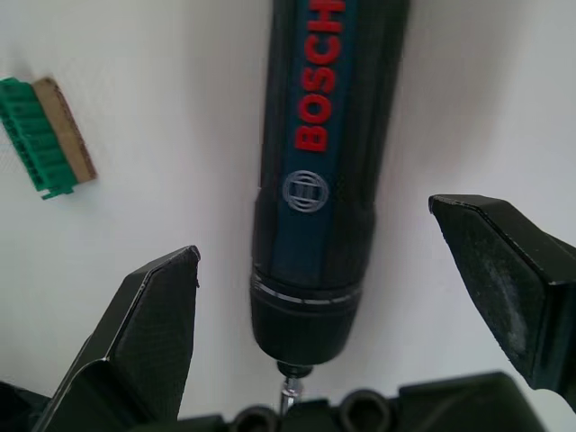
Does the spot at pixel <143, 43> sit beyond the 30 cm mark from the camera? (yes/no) No.
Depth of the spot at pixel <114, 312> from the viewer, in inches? 3 in.
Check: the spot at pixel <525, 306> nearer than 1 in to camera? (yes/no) No.
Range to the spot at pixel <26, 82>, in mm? 166 mm.
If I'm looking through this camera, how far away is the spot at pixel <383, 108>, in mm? 101 mm.
